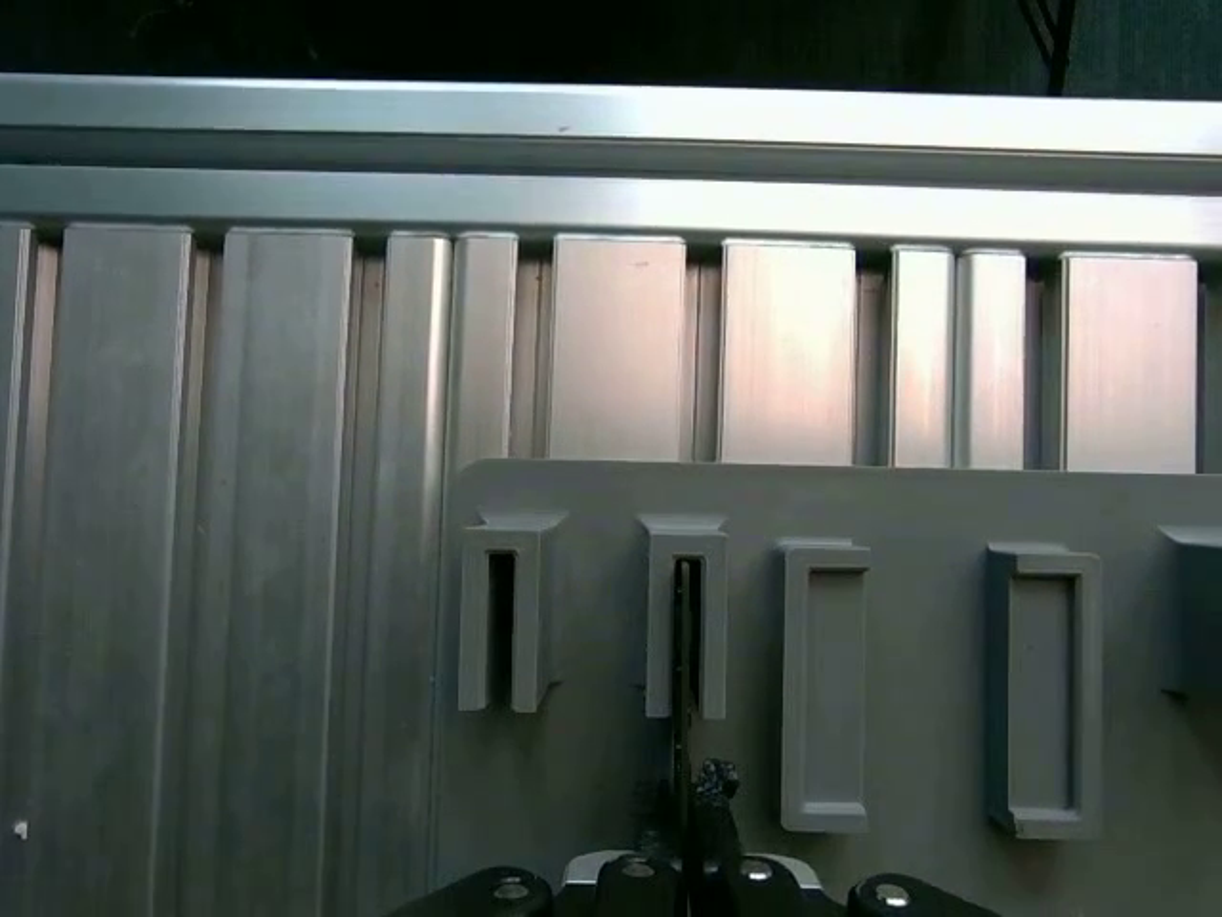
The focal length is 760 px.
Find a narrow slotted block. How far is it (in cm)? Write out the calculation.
Position in the image: (1041, 600)
Opposite edges: (1044, 545), (1044, 837)
Size in the image = 837 - 545 = 292 px
Real size ~ 6.0 cm
Distance from the camera = focal length * real size / size in the image = 760 * 6.0 / 292 = 15.6 cm
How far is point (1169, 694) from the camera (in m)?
0.166
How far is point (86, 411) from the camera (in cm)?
17.7
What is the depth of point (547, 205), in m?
0.177
